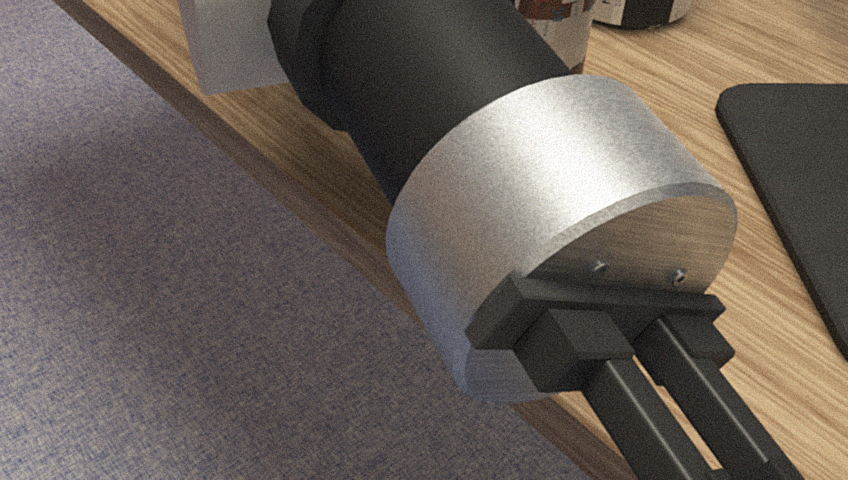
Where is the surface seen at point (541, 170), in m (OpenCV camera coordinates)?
(0.026, -0.015, 0.189)

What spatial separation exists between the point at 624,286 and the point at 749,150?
10.74 inches

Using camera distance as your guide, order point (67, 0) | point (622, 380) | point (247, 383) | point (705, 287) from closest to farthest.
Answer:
point (622, 380) < point (705, 287) < point (67, 0) < point (247, 383)

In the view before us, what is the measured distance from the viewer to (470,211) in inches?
7.62

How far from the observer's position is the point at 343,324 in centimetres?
144.2

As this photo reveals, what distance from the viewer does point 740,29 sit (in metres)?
0.56

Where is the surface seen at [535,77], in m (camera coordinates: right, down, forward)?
(0.029, -0.042, 0.219)

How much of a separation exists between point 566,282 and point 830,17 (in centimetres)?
48.6

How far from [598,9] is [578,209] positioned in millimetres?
402

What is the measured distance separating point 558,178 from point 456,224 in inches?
1.01

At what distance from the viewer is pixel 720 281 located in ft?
1.27

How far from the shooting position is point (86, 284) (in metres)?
1.49

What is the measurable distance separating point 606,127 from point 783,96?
33.7 centimetres

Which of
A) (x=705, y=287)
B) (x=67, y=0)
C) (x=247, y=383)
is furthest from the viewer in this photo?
(x=247, y=383)

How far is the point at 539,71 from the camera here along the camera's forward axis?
0.22 m

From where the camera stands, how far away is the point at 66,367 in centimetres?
135.6

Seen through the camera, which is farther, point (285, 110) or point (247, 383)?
point (247, 383)

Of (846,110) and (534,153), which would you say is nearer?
(534,153)

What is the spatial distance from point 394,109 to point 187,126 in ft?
5.61

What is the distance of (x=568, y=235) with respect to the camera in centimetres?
18.0

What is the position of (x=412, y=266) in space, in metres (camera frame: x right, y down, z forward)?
(-0.003, 0.007, 0.210)

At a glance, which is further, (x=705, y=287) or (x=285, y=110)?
(x=285, y=110)

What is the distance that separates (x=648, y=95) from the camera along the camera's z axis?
500 millimetres
